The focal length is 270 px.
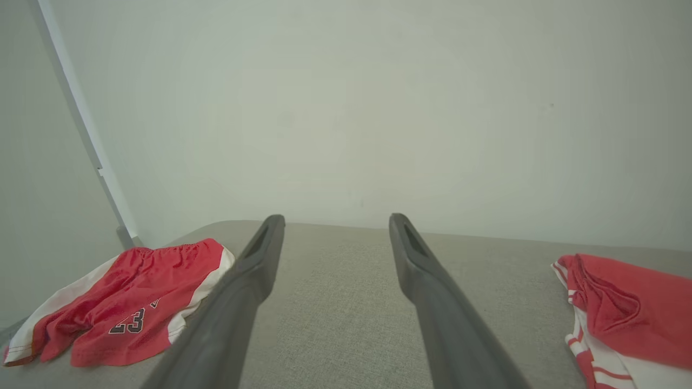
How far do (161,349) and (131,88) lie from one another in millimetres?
880

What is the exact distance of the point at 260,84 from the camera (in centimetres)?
64.5

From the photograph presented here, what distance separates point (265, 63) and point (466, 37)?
0.437 metres

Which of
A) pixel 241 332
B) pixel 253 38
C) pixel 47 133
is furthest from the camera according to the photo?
pixel 47 133

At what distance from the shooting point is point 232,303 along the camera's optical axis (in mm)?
69

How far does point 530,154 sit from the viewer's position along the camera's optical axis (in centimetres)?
47.5

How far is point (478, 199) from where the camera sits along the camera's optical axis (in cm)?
53.9

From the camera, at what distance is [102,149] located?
3.248 ft

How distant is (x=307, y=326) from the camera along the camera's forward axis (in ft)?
0.978

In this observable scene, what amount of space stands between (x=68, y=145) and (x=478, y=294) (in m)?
1.279

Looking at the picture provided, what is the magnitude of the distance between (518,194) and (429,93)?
260 millimetres

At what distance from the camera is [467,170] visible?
0.528 metres

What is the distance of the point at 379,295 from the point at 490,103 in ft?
1.320

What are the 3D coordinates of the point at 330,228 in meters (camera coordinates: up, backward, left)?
(-0.027, -0.544, 0.032)

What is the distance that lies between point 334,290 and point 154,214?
0.982m

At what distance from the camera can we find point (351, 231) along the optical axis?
513 millimetres

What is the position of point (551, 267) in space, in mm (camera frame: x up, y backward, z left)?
(-64, -323, -256)

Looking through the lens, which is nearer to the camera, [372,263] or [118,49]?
[372,263]

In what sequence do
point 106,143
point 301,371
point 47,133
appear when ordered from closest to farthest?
point 301,371
point 47,133
point 106,143

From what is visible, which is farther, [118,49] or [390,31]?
[118,49]

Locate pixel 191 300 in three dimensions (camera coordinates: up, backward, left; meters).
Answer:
(-0.113, -0.349, 0.205)

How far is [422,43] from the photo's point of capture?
0.484 meters
